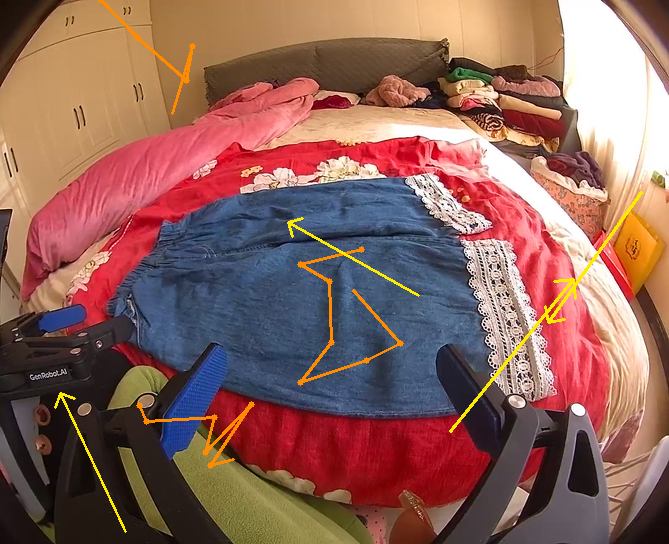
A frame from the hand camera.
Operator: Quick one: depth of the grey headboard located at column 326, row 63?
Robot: about 1.543 m
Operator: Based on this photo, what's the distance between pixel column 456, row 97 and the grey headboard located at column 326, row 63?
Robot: about 1.050 m
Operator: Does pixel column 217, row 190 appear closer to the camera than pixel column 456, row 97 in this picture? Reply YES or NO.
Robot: YES
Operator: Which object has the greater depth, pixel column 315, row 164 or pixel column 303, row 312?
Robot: pixel column 315, row 164
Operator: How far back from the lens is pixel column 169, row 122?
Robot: about 2.171 m
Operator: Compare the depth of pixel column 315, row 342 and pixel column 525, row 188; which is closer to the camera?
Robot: pixel column 315, row 342
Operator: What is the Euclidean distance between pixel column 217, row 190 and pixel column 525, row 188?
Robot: about 0.691 m
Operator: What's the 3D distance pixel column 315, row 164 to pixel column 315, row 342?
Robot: about 0.427 m
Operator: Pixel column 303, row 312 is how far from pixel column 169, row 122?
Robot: about 3.247 m
